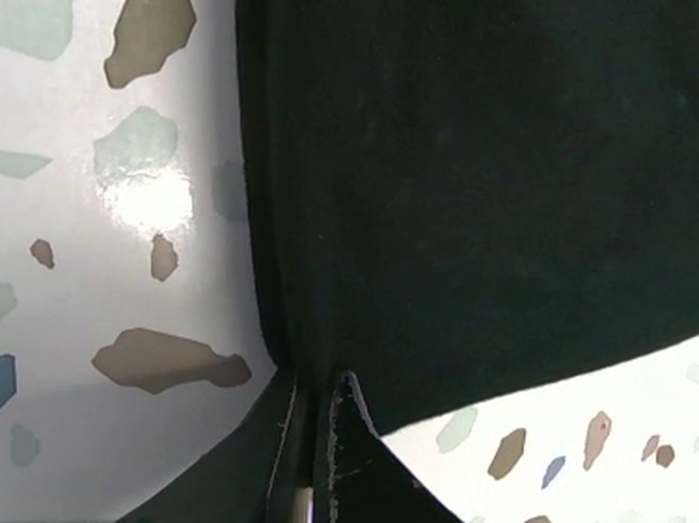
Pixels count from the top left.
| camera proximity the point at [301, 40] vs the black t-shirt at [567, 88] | the point at [301, 40] |
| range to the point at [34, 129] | 11.0 centimetres |
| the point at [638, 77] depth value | 16.4 centimetres |
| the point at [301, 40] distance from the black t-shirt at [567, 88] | 6.3 centimetres |
